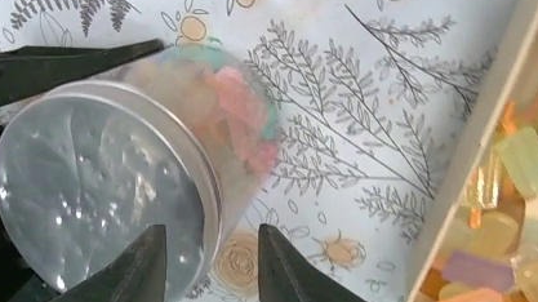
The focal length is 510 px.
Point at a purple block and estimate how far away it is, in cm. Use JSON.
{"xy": [466, 269], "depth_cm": 21.7}
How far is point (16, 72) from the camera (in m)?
0.21
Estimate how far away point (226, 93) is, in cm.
21.2
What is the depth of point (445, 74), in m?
0.21
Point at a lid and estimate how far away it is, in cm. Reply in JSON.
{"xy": [96, 165], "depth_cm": 16.6}
